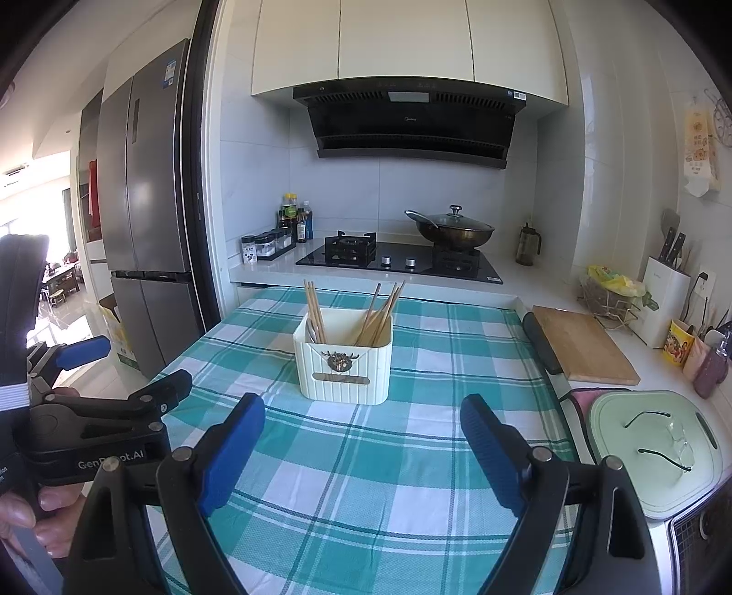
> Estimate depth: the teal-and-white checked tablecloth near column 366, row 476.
That's 34.8 cm.
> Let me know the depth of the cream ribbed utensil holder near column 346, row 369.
Estimated at 44.1 cm.
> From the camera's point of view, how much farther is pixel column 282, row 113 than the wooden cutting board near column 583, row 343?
It's 58.9 cm deeper.
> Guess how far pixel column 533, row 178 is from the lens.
Looks like 104.8 cm.
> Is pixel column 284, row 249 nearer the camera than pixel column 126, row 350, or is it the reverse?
Pixel column 284, row 249 is closer.
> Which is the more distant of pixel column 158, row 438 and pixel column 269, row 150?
I think pixel column 269, row 150.
